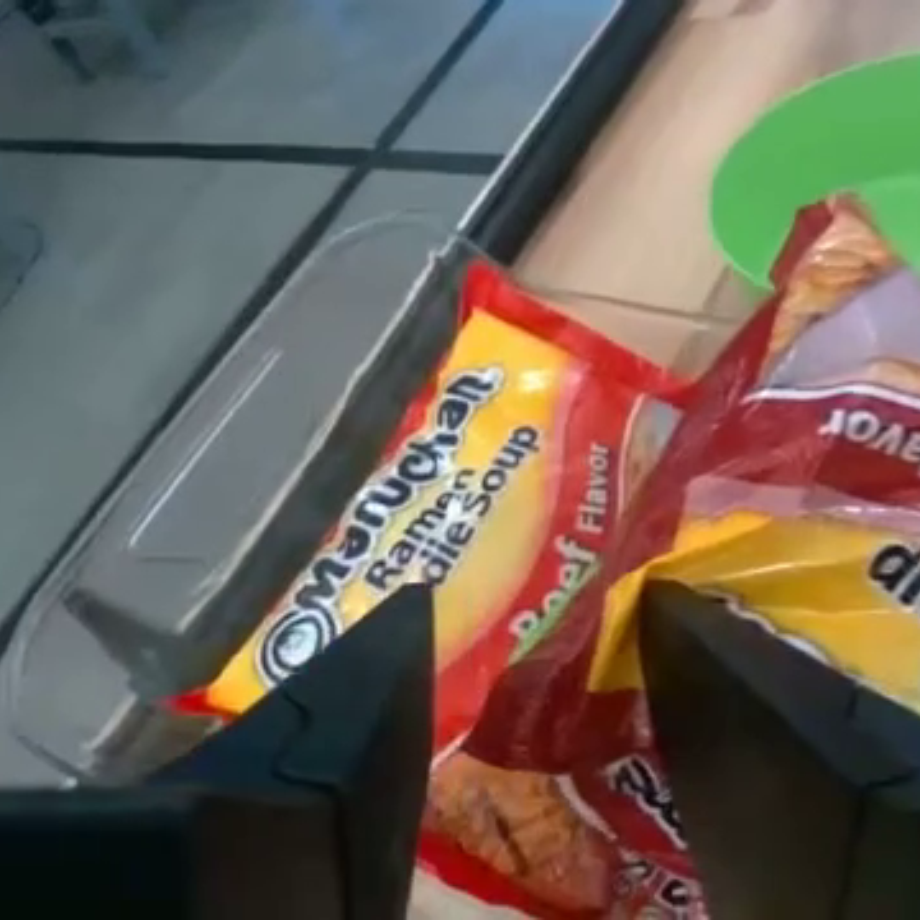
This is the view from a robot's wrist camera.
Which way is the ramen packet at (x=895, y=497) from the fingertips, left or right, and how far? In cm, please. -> right by 4.6 cm
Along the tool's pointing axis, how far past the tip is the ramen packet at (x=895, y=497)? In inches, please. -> 0.2 in
